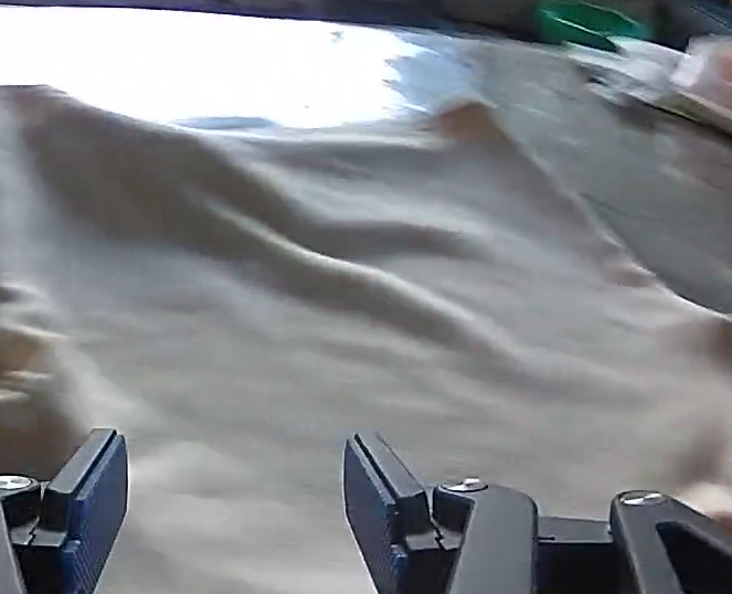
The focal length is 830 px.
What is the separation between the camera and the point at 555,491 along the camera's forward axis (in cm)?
24.4

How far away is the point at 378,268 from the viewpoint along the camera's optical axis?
1.066 feet

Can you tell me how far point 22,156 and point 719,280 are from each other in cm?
33.1

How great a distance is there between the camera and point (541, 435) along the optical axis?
0.265 meters

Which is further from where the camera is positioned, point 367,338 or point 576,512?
point 367,338

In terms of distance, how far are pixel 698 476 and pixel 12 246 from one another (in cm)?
25.2

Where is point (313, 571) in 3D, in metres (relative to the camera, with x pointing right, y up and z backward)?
(-0.012, -0.069, -0.200)

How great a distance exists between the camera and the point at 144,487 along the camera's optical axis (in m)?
0.208

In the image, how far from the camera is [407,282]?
32.1 centimetres

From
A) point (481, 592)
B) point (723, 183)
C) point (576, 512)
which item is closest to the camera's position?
point (481, 592)

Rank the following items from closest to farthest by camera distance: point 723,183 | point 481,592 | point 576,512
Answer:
point 481,592, point 576,512, point 723,183

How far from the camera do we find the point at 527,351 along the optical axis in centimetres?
30.2

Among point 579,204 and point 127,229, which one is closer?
point 127,229

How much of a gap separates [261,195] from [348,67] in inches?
8.54

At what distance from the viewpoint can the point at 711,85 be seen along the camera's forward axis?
58.5 centimetres

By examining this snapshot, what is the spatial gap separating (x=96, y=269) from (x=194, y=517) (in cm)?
11.5

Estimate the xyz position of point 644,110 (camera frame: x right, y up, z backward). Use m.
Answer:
(0.213, 0.136, -0.586)

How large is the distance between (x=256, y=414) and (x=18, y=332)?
76 mm

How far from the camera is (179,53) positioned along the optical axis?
1.578 ft

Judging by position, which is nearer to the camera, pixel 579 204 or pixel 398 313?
pixel 398 313

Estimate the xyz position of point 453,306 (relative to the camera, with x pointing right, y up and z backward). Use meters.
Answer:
(0.033, -0.004, -0.314)

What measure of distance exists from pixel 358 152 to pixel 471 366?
0.493 ft

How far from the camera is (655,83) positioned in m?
0.601
